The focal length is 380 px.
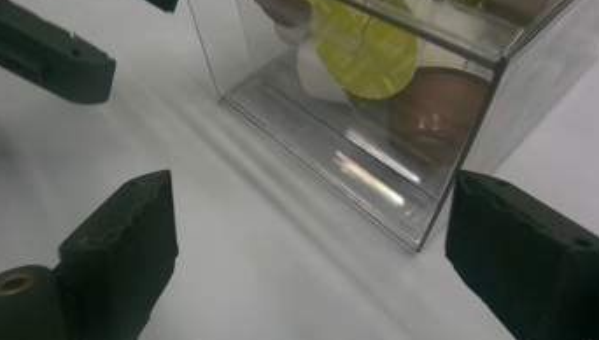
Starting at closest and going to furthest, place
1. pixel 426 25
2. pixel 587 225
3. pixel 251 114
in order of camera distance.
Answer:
pixel 426 25, pixel 587 225, pixel 251 114

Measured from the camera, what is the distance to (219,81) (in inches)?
9.59

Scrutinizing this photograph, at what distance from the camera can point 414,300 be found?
0.552 ft

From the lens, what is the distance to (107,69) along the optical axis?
131mm

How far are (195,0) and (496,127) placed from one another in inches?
6.08

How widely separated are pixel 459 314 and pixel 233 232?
10.9 centimetres

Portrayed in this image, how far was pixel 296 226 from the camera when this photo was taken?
0.630 feet

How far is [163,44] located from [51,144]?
11.1 centimetres

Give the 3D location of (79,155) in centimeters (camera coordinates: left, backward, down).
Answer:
(13.7, -22.9, -0.9)

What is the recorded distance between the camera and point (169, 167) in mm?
219

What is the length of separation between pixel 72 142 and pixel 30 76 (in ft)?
0.397

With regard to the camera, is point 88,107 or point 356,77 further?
point 88,107

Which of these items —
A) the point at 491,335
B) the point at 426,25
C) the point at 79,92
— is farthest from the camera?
the point at 491,335

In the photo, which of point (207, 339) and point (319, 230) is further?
point (319, 230)

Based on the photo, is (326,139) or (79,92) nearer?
(79,92)

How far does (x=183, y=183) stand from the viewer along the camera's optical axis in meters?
0.212

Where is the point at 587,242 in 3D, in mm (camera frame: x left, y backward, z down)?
(-51, -70, 13)

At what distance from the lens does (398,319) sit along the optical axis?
164mm

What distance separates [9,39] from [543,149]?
24.6cm

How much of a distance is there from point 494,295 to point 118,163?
20.7cm

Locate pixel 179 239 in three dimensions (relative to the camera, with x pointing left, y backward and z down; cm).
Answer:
(6.2, -19.1, 3.5)

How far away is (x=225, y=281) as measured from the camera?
17.7 centimetres

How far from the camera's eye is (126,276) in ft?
0.221
